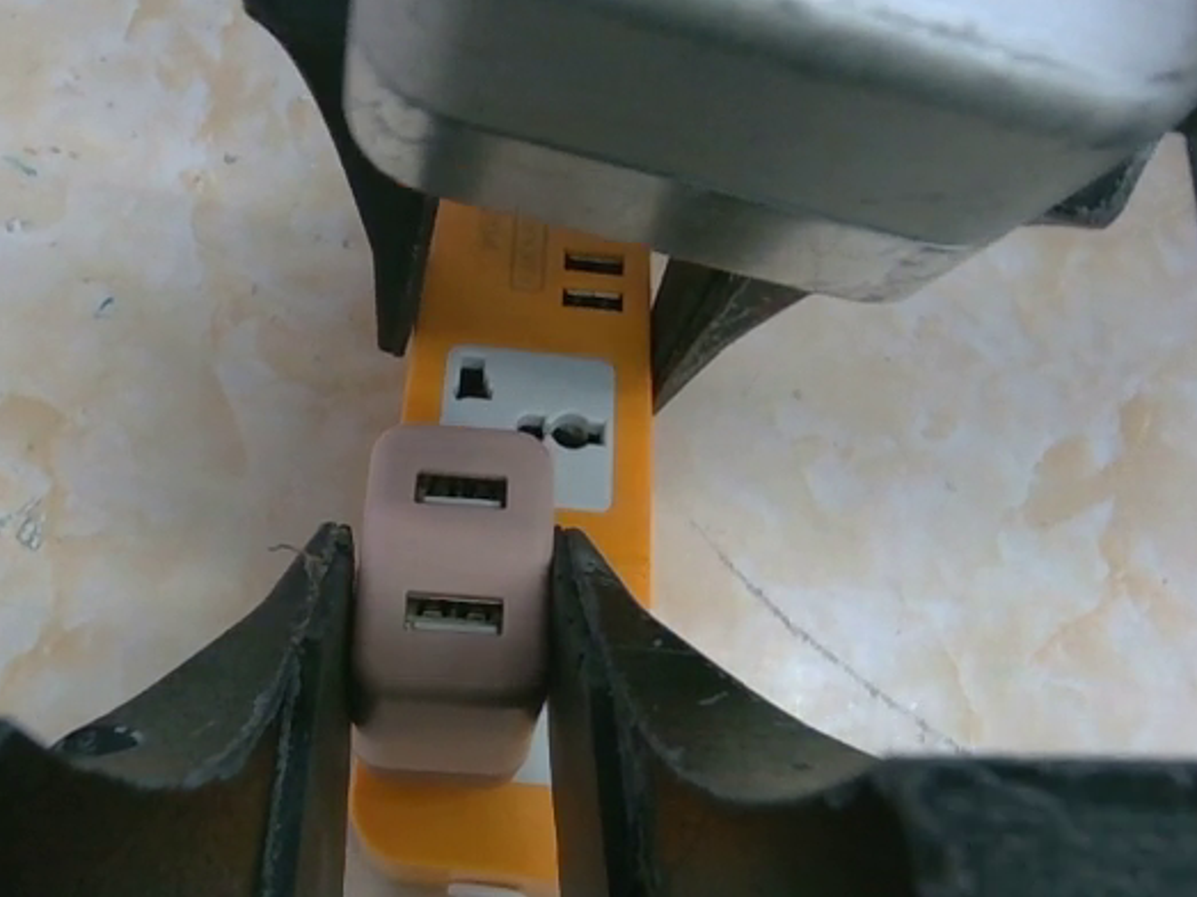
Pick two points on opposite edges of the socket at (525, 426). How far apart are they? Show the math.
Physical size ≈ 3.3 cm
Edges: (440, 418), (611, 436)
Apparent size = √((611 - 440)² + (436 - 418)²) = 172 px
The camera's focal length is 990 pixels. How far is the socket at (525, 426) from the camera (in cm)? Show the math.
Distance from the camera = focal length × physical size / apparent size = 990 × 3.3 / 172 = 19.0 cm
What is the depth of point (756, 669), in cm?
20.3
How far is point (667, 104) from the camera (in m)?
0.049
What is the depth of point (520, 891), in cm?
16.0
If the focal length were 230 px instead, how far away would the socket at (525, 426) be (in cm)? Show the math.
Distance from the camera = focal length × physical size / apparent size = 230 × 3.3 / 172 = 4.4 cm
